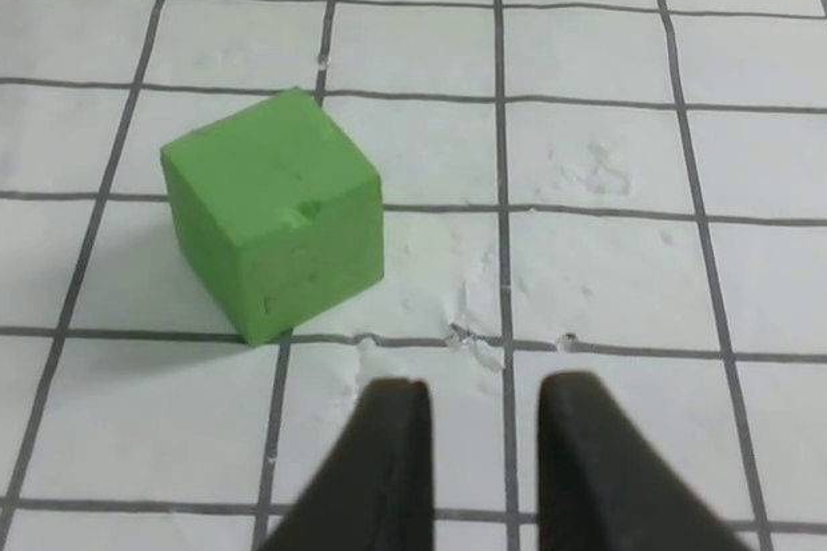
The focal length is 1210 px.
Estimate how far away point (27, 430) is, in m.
0.245
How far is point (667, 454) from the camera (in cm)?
24.5
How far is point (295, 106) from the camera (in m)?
0.264
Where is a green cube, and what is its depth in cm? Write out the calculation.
Position in the image: (274, 182)
Endpoints: (232, 116), (327, 307)
Span in pixels = sqrt((327 - 232)^2 + (307 - 116)^2) = 213 px
Actual span: about 4.6 cm
Depth = focal length * actual span / span in pixels = 1210 * 4.6 / 213 = 26.1 cm
